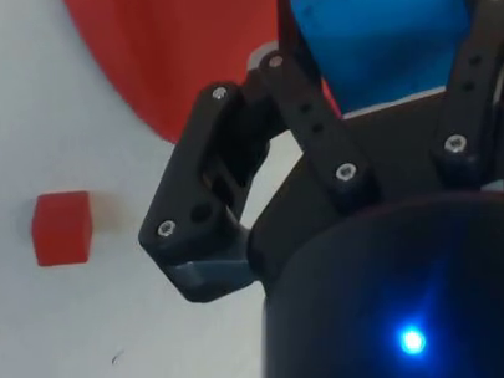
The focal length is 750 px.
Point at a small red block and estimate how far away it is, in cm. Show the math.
Pixel: (62, 215)
Edge pixels: (59, 192), (65, 264)
Span in the image = √((65 − 59)² + (264 − 192)²) = 72 px
True span ≈ 4.2 cm
Depth = focal length × true span ÷ span in the image = 750 × 4.2 ÷ 72 = 43.8 cm
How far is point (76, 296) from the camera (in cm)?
49.6
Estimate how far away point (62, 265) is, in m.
0.479
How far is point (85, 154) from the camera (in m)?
0.432
